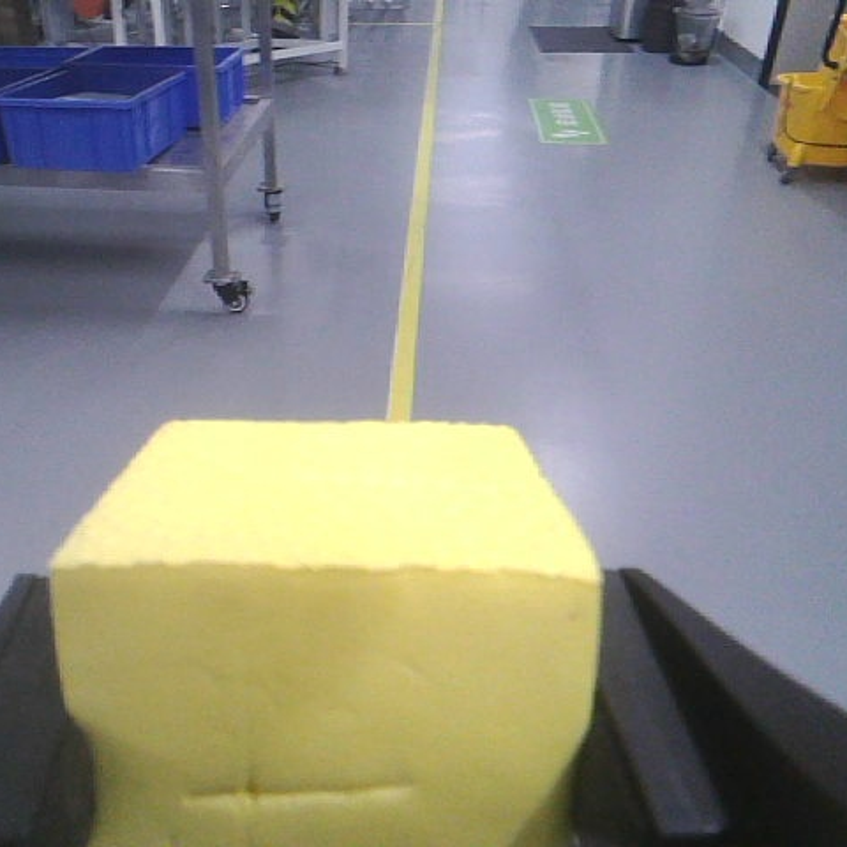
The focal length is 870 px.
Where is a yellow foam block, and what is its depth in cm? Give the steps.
Location: (329, 618)
Edge pixels: (55, 633), (599, 633)
Size in pixels = 599 - 55 = 544 px
Real size ≈ 5.0 cm
Distance = focal length · real size / size in pixels = 870 · 5.0 / 544 = 8.0 cm
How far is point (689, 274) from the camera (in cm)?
247.0
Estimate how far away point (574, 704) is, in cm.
8.4
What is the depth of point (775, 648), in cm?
133.2
